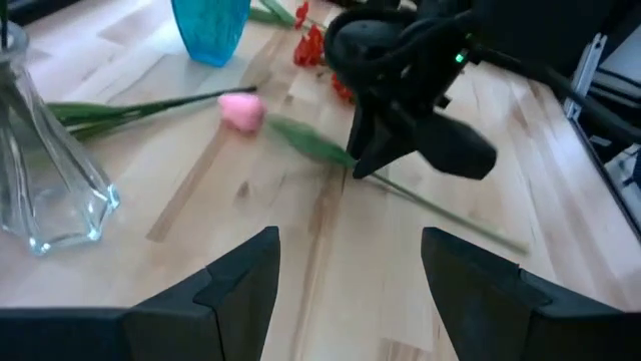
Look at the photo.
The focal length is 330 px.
Quick one: depth of the surface at <432, 99>?
Answer: 24.8 centimetres.
Work out whether the pink tulip seen at <241, 111> or the surface at <503, 121> is the more distant one.
Answer: The surface at <503, 121>.
Depth to the surface at <151, 221>, please.
Answer: 23.1 centimetres.
What distance separates the surface at <196, 157> from the camera?
Answer: 28.0 centimetres.
What's the depth to the surface at <326, 96>?
Answer: 39.3 centimetres.
I want to know how far the surface at <54, 62> is from the camera.
Answer: 30.5 centimetres.
